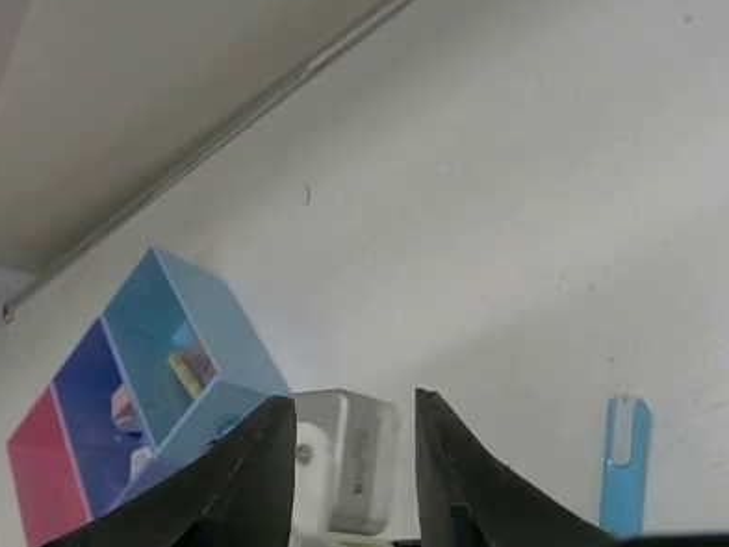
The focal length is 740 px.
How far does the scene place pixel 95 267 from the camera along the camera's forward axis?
78.6 centimetres

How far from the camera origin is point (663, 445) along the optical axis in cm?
34.0

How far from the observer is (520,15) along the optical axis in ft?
1.67

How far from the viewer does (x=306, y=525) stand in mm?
204

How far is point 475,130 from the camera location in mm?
495

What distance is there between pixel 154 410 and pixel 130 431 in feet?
0.33

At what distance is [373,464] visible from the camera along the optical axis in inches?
8.74

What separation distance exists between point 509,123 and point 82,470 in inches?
15.24

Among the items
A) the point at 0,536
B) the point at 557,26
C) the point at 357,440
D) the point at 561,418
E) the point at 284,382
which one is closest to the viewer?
the point at 357,440

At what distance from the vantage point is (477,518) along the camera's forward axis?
0.08 m

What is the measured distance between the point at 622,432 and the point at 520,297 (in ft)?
0.34

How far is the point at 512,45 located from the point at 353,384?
253 mm

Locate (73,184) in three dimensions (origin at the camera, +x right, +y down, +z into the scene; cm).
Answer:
(-31.7, -9.6, 80.9)

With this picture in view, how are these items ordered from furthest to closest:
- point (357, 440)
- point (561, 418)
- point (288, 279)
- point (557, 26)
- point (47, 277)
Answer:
point (47, 277) > point (288, 279) > point (557, 26) > point (561, 418) > point (357, 440)

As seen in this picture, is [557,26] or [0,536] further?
[0,536]

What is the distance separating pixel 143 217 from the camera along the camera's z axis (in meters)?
0.76

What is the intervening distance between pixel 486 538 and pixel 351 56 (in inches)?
23.08

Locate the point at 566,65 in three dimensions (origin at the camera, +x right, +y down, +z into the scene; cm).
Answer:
(12.8, -13.1, 46.6)

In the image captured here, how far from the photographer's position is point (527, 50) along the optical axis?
492mm

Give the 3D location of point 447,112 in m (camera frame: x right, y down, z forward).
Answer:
(0.059, -0.113, 0.520)

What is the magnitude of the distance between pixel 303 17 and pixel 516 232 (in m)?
0.32

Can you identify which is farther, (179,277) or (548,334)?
(179,277)

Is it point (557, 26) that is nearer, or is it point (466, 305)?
point (466, 305)
